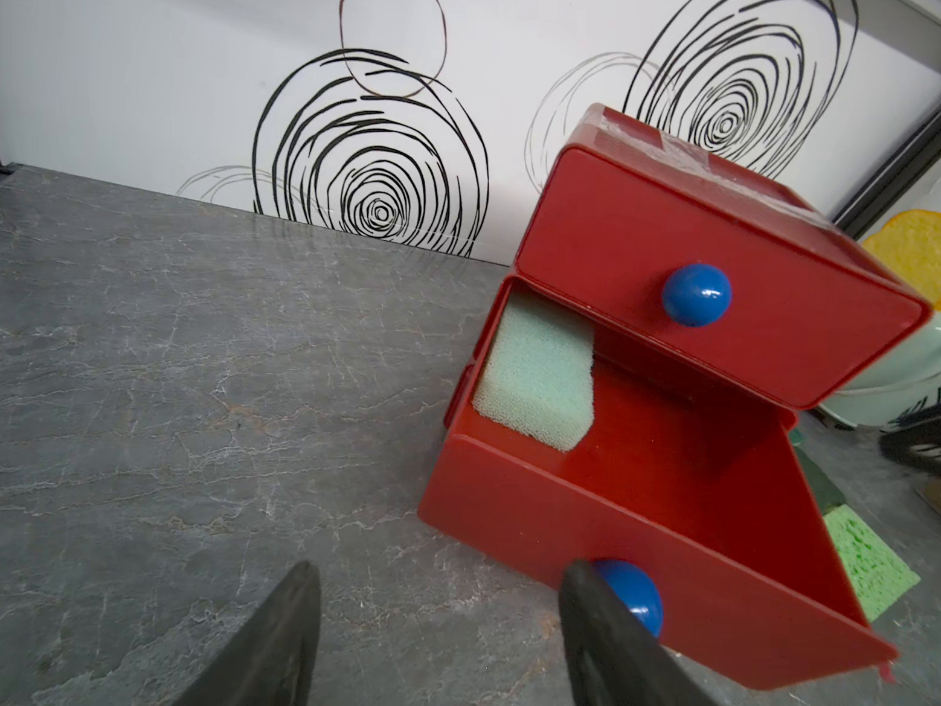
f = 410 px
Operator: Would the light green sponge at (536,387) require a move to the left to line up with the stationary gripper?
A. No B. Yes
Robot: B. Yes
Operator: left or right: which way must the round blue knob at (697,289) shift to be centred horizontally in the frame?
A. left B. right
Robot: A. left
